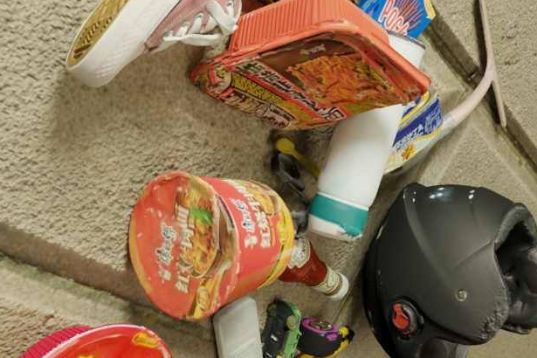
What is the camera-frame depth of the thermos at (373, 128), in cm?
85.4
